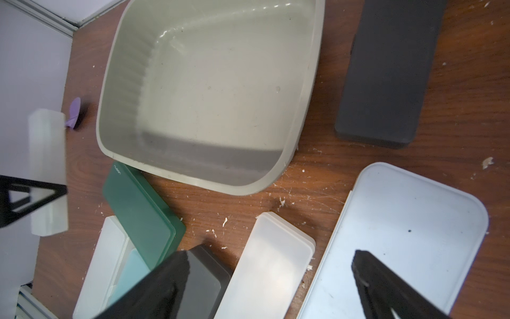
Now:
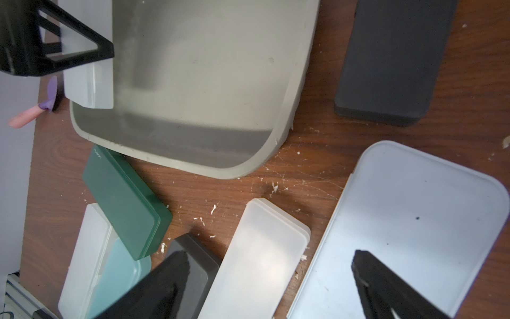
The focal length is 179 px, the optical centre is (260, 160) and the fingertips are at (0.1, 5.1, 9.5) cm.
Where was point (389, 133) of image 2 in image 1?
[383, 155]
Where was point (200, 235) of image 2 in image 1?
[212, 247]
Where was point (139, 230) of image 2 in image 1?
[155, 241]
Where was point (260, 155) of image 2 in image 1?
[272, 173]
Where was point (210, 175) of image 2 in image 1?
[224, 191]
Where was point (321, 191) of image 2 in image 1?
[324, 206]
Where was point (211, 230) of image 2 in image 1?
[223, 241]
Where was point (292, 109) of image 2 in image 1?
[299, 132]
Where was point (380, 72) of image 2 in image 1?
[373, 102]
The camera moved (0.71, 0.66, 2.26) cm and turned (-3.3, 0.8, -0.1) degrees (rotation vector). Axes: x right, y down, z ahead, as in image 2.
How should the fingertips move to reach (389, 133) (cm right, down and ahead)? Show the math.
Same point in image 1: (383, 155)
Lens distortion: small, but non-square pixels can throw off triangulation
Depth ≈ 16.1 cm
Right of the camera ≈ 11.5 cm
Down from the camera ≈ -2.2 cm
Offset = (right, down, depth) - fingertips = (11.5, -2.2, 16.1) - (0.1, 5.1, 9.5) = (11.4, -7.3, 6.6) cm
Between the fingers? no
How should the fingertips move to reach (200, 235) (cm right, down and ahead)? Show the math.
Same point in image 1: (212, 247)
Lens distortion: small
Without the rotation = (212, 247) rotated by (3.3, -0.8, 0.1) degrees = (210, 235)
Parallax in x = 210 - 200 = 10 px
Pixels from centre = 210 - 260 = -50 px
Depth = (focal length * move right - pixels from centre * move ahead) / parallax = (179 * 0.71 - (-50) * 2.26) / 10 = (127.09 - (-113)) / 10 = 240.09 / 10 = 24.0 cm
Right of the camera ≈ -8.0 cm
Down from the camera ≈ 9.5 cm
Offset = (right, down, depth) - fingertips = (-8.0, 9.5, 24.0) - (0.1, 5.1, 9.5) = (-8.1, 4.4, 14.5) cm
Between the fingers? no
